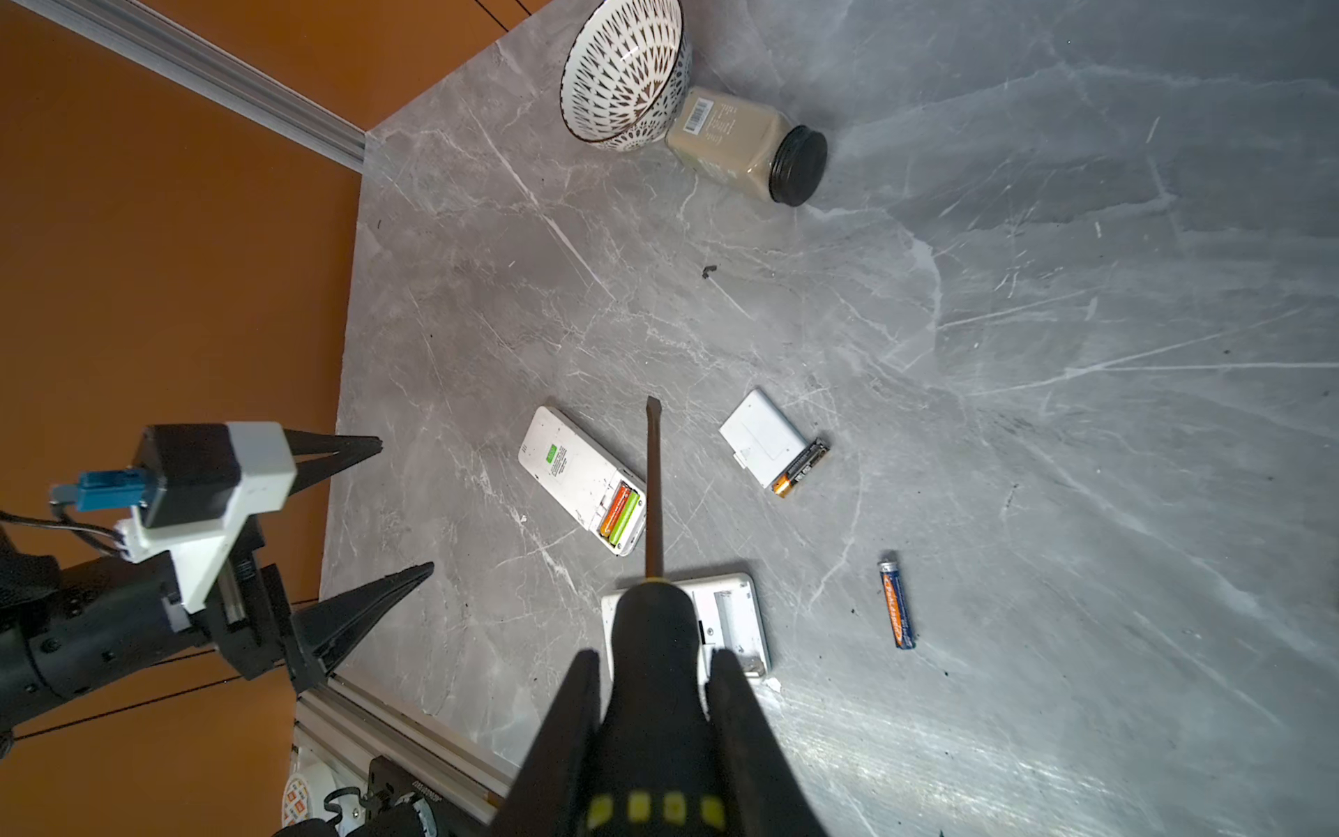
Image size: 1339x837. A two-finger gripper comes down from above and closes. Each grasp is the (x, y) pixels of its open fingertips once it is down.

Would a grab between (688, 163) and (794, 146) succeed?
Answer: No

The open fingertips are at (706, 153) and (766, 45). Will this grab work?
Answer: No

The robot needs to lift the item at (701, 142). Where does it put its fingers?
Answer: [[724, 219], [778, 98]]

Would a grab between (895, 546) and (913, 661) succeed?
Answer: Yes

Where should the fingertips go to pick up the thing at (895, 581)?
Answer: [[868, 604], [929, 601]]

